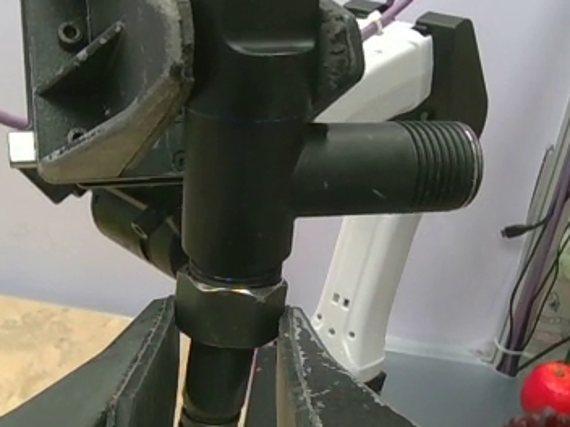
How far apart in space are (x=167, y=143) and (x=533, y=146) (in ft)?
2.26

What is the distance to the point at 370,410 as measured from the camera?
8.7 centimetres

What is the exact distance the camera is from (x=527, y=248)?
81.7 cm

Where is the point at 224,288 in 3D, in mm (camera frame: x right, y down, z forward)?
(-13, 15, 130)

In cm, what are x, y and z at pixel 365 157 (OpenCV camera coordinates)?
(1.6, -1.1, 12.8)

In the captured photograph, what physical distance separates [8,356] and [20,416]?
721 millimetres

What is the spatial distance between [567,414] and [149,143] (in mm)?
680

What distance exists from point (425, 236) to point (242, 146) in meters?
0.74

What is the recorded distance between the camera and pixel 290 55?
0.362 ft

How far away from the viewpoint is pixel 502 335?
85.7cm

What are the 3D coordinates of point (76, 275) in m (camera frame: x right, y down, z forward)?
(-0.298, 0.089, 0.892)

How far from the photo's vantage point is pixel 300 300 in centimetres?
88.7

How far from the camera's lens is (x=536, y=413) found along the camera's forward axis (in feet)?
2.25

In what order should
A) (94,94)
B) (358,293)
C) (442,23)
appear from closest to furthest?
(94,94) < (442,23) < (358,293)

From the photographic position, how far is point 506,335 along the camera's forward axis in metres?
0.85

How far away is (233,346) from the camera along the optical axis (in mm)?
131

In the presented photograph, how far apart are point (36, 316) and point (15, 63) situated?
327 mm

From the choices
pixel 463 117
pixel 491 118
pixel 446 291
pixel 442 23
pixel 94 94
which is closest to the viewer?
pixel 94 94

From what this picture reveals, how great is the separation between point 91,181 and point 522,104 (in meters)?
0.68

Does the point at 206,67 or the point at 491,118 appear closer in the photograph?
the point at 206,67

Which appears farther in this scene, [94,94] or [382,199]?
[94,94]

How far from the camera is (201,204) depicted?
126mm

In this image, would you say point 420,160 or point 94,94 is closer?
point 420,160
